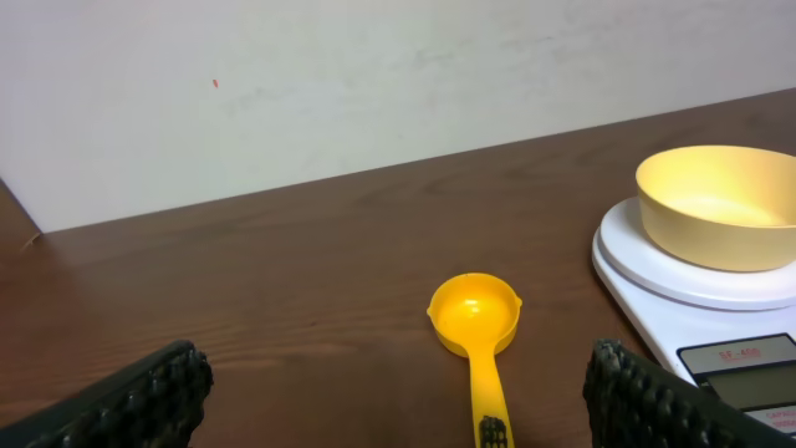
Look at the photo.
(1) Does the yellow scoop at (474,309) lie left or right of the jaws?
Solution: Right
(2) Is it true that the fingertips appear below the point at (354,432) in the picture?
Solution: No
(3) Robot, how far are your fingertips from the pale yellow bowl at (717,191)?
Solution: Approx. 351 millimeters
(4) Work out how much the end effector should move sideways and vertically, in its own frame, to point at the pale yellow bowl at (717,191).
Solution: Right by 258 millimeters / down by 46 millimeters
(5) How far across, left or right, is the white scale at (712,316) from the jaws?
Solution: Right by 202 millimeters
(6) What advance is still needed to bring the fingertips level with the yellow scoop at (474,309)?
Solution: Approx. 189 millimeters
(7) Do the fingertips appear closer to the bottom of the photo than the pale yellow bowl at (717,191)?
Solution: Yes
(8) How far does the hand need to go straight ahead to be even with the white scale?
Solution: Approx. 135 millimeters
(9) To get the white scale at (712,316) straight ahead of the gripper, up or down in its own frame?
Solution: Down
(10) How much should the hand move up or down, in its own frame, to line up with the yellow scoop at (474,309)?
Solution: Down by 130 millimeters
